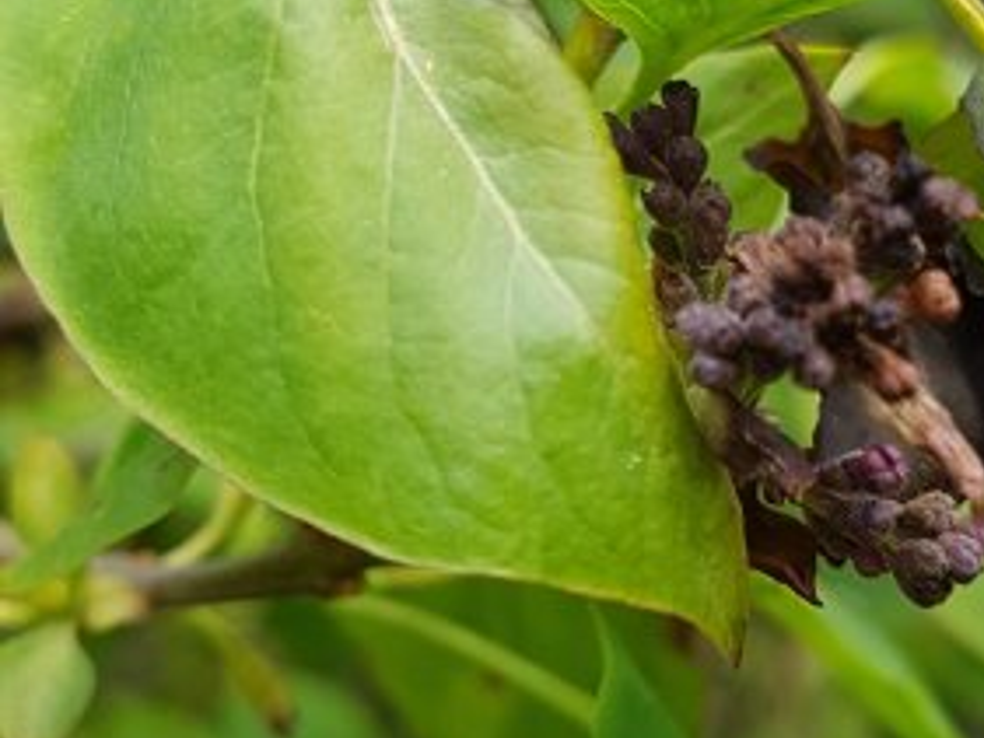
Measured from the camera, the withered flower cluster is 25.5 centimetres away.
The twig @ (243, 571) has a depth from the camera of 31.3 centimetres.
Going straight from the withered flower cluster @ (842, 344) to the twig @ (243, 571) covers 7.8 centimetres.
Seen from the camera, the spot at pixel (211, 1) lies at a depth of 26.0 centimetres.
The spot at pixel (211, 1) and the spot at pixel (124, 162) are 1.3 centimetres apart.
